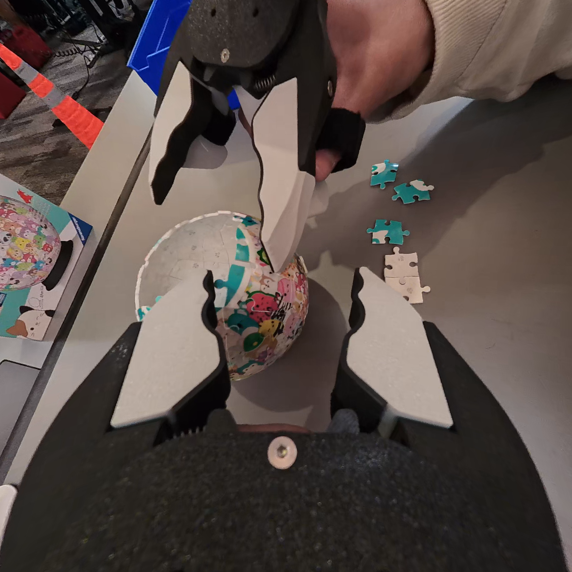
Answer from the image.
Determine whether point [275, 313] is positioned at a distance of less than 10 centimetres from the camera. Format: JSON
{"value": false}
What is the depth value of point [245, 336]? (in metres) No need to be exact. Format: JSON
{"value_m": 0.14}
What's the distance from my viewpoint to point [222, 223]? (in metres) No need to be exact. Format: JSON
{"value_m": 0.16}
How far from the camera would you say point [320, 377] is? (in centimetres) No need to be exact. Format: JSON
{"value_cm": 22}
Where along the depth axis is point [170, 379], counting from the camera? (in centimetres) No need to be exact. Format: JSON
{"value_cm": 7}
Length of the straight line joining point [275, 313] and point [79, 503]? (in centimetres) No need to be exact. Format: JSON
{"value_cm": 11}
